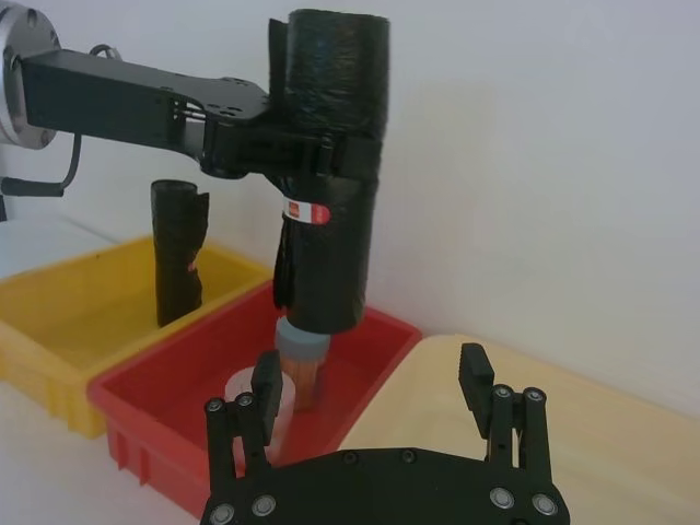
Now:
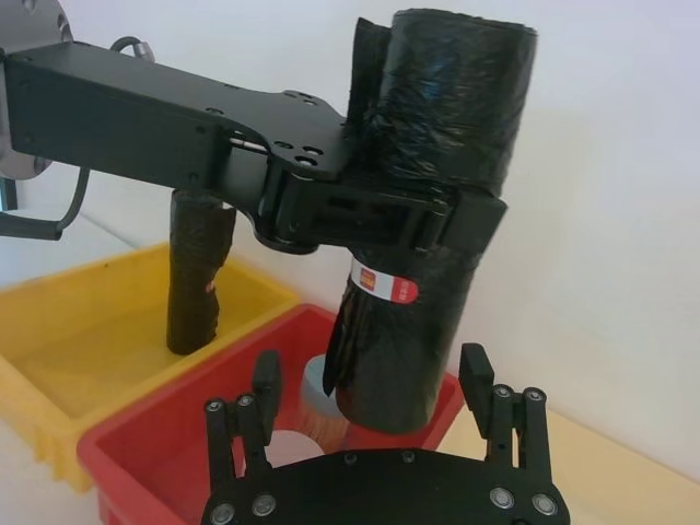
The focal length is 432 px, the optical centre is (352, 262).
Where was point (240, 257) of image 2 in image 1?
[216, 242]
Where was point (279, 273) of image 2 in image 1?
[254, 255]
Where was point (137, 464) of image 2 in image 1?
[138, 410]
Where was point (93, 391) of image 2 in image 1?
[94, 362]
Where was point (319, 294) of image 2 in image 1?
hidden
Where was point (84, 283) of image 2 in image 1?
[78, 272]
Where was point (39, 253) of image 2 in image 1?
[32, 255]
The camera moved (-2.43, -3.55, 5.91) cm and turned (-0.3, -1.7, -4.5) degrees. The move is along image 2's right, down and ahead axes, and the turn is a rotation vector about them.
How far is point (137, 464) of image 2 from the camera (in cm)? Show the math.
Same point in image 1: (138, 410)
Lens distortion: small
Corrected for the turn = (138, 410) rotated by (0.3, 1.7, 4.5) degrees = (143, 389)
Shift in y = 389 - 464 = -75 px
Pixels from centre = 389 - 262 = 127 px
Depth = (focal length * move down - pixels from centre * move ahead) / shift = (432 * (-3.55) - 127 * 5.91) / (-75) = (-1533.6 - 750.57) / (-75) = -2284.17 / (-75) = 30.5 cm
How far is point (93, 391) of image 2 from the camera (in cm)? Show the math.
Same point in image 1: (94, 362)
Lens distortion: small
Corrected for the turn = (94, 362) rotated by (0.3, 1.7, 4.5) degrees = (105, 338)
Shift in y = 338 - 391 = -53 px
Pixels from centre = 338 - 262 = 76 px
Depth = (focal length * move down - pixels from centre * move ahead) / shift = (432 * (-3.55) - 76 * 5.91) / (-53) = (-1533.6 - 449.16) / (-53) = -1982.76 / (-53) = 37.4 cm
